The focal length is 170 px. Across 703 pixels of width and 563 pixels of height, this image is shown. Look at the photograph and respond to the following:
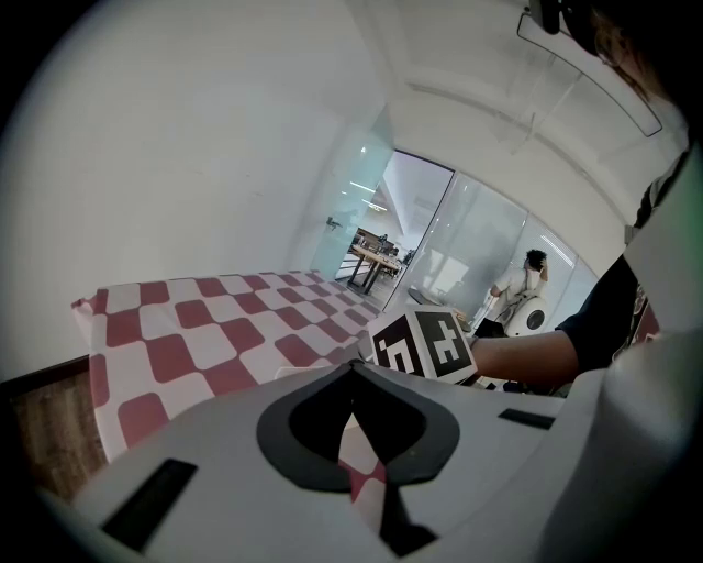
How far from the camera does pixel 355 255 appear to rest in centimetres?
359.0

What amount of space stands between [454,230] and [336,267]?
1.69 m

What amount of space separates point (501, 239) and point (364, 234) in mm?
2244

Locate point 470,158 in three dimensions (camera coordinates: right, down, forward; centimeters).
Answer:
(156.7, -163.5, 159.8)

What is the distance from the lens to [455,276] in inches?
78.97

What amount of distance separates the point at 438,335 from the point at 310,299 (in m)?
0.46

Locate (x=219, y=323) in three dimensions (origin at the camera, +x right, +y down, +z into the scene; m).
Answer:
(-0.258, 0.080, 0.268)

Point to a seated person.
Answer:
(523, 288)

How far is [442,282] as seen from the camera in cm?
207.8

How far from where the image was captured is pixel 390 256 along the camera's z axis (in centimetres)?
299.6

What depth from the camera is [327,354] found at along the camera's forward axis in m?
0.34

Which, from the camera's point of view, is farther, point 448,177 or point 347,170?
point 448,177

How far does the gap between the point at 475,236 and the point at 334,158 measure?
1.92 m

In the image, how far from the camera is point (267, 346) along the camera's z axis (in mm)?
284

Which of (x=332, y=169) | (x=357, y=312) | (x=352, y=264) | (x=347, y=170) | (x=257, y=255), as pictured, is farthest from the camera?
(x=352, y=264)

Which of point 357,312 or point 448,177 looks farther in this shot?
point 448,177

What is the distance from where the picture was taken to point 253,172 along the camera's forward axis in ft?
2.54

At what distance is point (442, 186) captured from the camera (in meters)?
1.97
